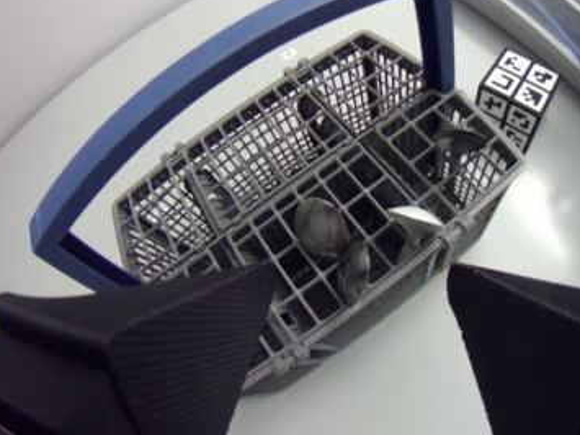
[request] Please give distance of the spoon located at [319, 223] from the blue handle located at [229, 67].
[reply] about 81mm
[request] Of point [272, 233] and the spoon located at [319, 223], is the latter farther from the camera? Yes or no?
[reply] no
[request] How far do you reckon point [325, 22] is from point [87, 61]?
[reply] about 613mm
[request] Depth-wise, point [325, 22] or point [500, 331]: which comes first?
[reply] point [500, 331]
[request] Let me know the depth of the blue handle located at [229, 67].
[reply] about 115mm
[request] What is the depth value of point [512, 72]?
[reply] about 252mm
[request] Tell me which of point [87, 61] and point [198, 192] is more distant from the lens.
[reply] point [87, 61]
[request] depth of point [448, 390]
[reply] about 237mm
